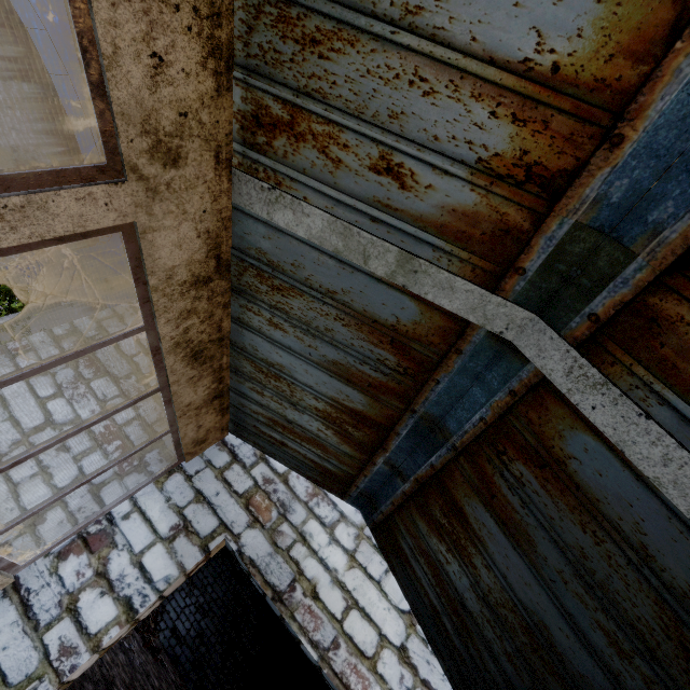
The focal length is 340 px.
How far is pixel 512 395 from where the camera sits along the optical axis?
1.94m

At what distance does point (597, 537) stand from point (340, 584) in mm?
2648

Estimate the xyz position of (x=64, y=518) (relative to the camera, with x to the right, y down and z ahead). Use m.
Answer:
(-2.68, 1.65, 3.29)

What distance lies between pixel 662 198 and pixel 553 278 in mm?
450

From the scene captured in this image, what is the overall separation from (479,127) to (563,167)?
0.36 meters

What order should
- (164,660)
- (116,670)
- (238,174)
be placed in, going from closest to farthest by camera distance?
(238,174) < (116,670) < (164,660)

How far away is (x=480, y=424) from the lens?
2.19 m

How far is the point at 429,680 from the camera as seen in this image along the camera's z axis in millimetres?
3174

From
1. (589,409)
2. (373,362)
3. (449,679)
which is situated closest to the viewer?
(589,409)

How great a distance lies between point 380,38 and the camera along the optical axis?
52.2 inches

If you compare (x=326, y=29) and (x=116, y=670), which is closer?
(x=326, y=29)

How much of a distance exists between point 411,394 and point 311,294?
988 millimetres

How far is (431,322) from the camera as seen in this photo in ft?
6.61

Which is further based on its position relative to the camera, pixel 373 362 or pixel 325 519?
pixel 325 519

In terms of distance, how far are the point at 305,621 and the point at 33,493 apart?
2.90 m

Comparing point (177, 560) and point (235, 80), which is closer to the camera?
point (235, 80)

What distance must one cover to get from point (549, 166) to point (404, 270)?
0.76 metres

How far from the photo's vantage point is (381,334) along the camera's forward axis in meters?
2.23

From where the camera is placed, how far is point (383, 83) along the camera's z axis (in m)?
1.41

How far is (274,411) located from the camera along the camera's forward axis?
3436mm

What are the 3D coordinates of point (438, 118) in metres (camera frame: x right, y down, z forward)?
(0.38, -0.92, 1.40)

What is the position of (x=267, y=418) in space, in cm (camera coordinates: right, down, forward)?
(-80, 77, 359)

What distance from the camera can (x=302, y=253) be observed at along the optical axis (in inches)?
82.9
